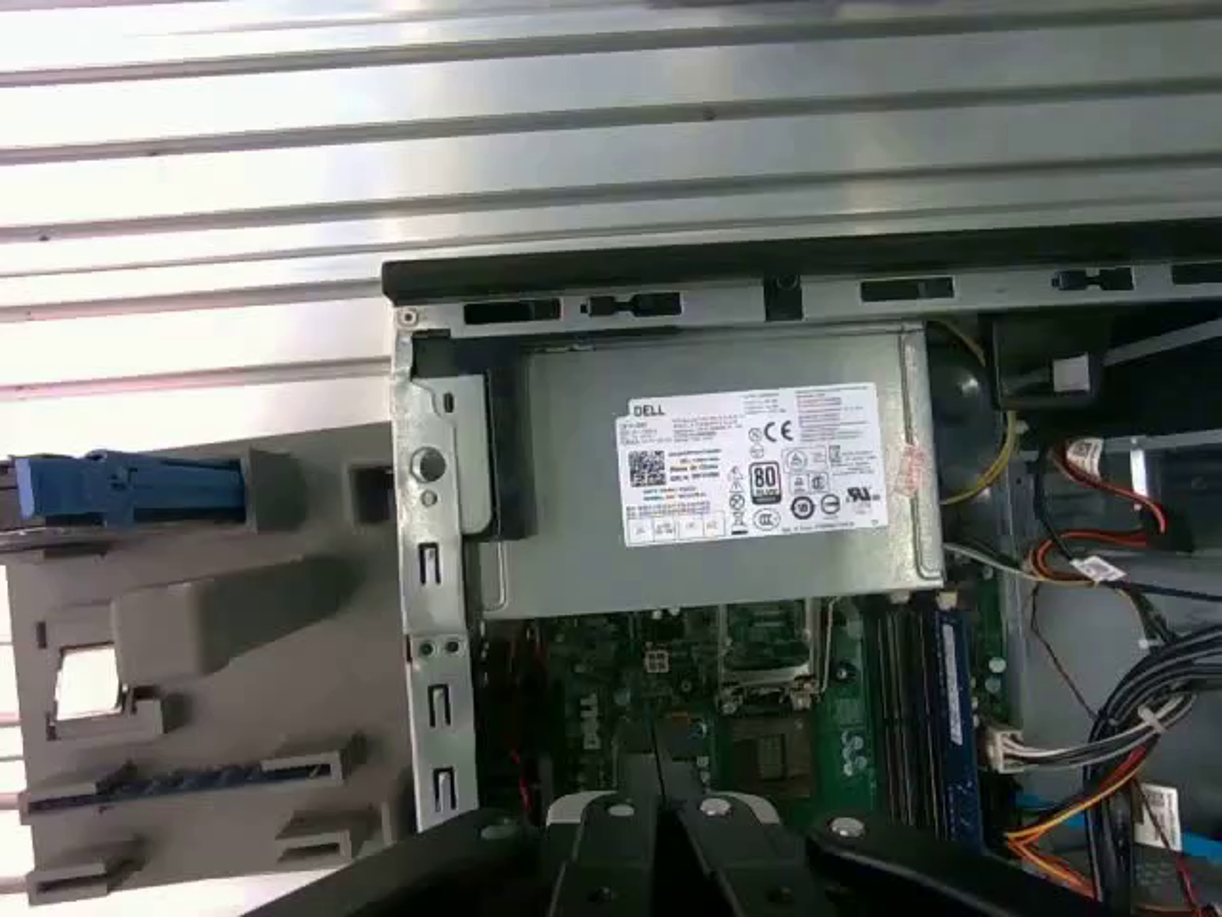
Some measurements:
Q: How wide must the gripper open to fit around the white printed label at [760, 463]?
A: 4.1 cm
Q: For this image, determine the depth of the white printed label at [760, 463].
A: 22.0 cm
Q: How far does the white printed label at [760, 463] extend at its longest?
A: 7.7 cm
